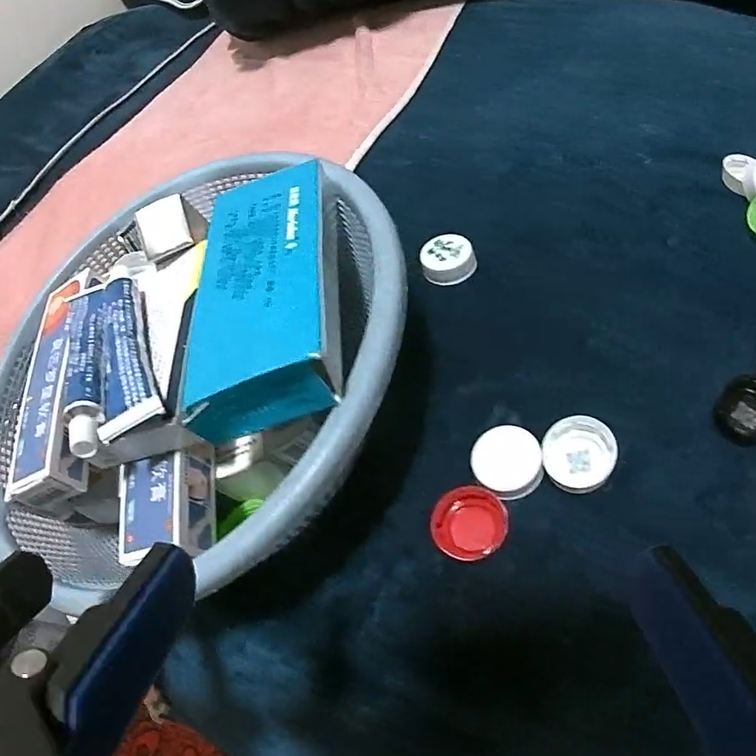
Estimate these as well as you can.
**Question:** How far are the red cap near x=469, y=522 and the navy blanket near x=584, y=124 from each other? No need to be exact.
**Answer:** 29 cm

**Question:** open gripper how much for the red cap near x=469, y=522? No need to be exact.
**Answer:** 3 cm

**Question:** Given the red cap near x=469, y=522 and the navy blanket near x=584, y=124, return the one closer to the camera.
**Answer:** the red cap

